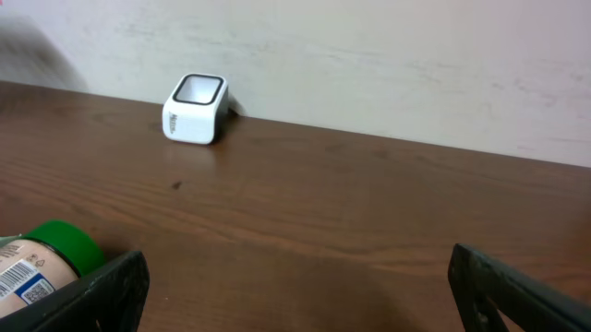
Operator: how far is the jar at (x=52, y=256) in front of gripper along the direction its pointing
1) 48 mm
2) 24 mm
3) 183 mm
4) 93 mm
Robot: 4) 93 mm
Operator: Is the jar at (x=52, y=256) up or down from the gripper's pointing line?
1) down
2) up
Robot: 1) down
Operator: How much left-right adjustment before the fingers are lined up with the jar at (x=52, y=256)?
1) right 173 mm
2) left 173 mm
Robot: 2) left 173 mm
